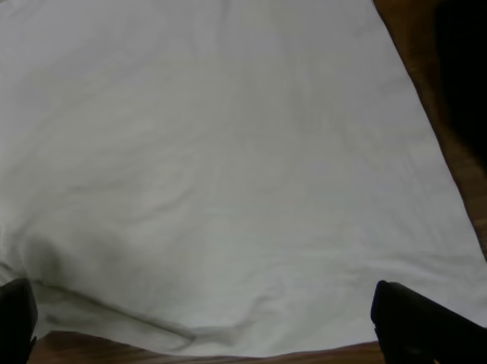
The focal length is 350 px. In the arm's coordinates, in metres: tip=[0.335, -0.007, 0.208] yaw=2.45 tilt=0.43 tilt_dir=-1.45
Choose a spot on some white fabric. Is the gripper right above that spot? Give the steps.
White fabric: at (161, 147)
Going straight down, the gripper lands at: (294, 174)
Offset right in the picture ≈ -0.127 m
Offset up in the picture ≈ 0.020 m
Picture right, in the arm's axes = (cos(yaw), sin(yaw)) = (cos(2.45), sin(2.45)) = (-0.770, 0.638)
Picture up, in the arm's axes = (-sin(yaw), cos(yaw)) = (-0.638, -0.770)
Move = offset right × picture right + offset up × picture up = -0.127 × (-0.770, 0.638) + 0.020 × (-0.638, -0.770) = (0.085, -0.096) m
Goal = tip + move = (0.335, -0.007) + (0.085, -0.096) = (0.420, -0.103) m
Length of the move = √(0.085² + (-0.096)²) = 0.128 m
Lined up (within 0.02 m)? 0.128 ≥ 0.02, so no
